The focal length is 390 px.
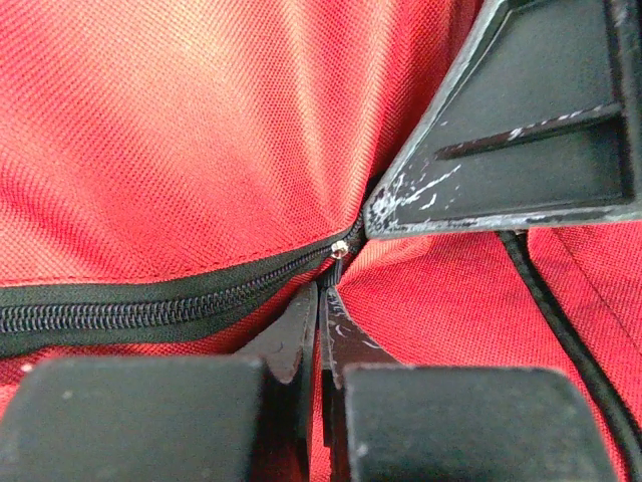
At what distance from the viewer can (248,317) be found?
125 millimetres

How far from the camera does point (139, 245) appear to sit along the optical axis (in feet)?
0.350

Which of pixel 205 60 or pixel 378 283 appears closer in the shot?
pixel 205 60

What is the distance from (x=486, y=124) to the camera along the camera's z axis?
9.8 centimetres

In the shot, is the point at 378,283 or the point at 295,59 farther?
the point at 378,283

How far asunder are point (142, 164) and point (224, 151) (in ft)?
0.071

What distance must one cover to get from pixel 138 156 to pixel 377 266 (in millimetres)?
88

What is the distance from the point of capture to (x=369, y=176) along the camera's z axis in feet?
0.420

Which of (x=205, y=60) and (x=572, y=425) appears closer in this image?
(x=572, y=425)

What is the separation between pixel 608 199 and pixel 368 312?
82mm

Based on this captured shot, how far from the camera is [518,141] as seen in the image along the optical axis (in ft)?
0.305

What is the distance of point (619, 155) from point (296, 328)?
0.082 m

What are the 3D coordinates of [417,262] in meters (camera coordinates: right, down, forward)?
(0.038, 0.007, 0.156)

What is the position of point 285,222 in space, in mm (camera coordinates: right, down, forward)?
(-12, -7, 124)

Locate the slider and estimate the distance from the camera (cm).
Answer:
(342,248), 13.3 cm

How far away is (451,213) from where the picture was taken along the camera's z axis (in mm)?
109

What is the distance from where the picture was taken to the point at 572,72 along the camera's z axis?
0.083 metres

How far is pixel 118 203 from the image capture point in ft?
0.335
